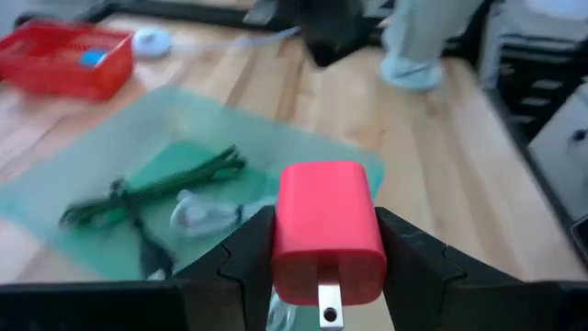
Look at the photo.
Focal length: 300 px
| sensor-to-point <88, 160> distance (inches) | 12.9 |
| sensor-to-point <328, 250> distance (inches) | 3.1 |
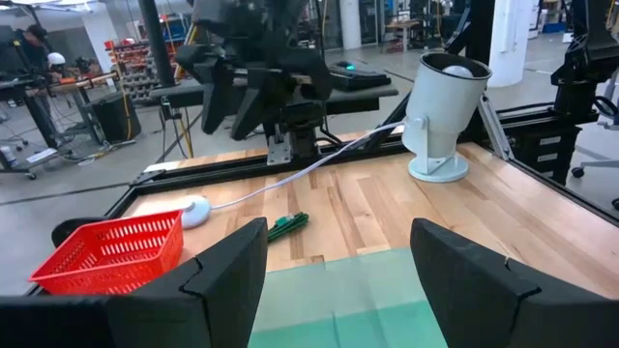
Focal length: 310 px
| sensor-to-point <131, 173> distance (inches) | 119.2 |
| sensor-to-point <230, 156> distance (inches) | 30.3 |
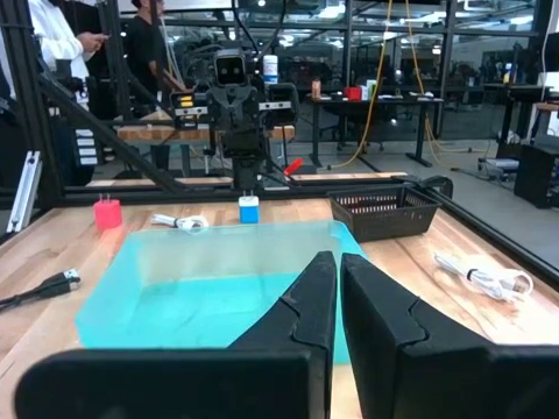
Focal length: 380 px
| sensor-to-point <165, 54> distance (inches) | 89.1 |
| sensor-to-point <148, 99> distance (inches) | 81.5 |
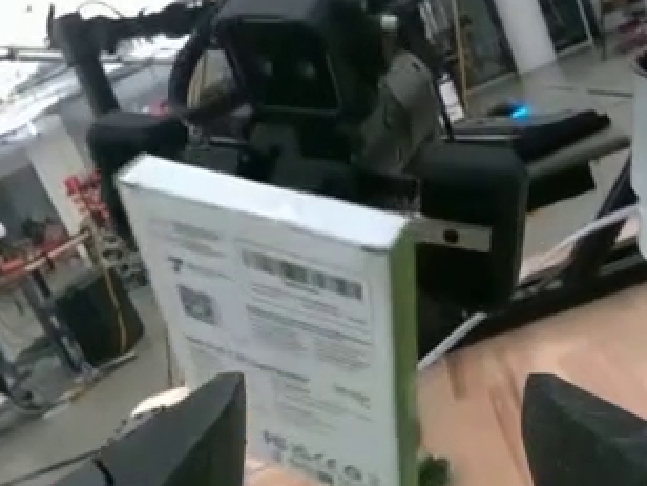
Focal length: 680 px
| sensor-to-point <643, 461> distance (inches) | 2.9 |
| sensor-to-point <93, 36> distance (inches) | 42.6 |
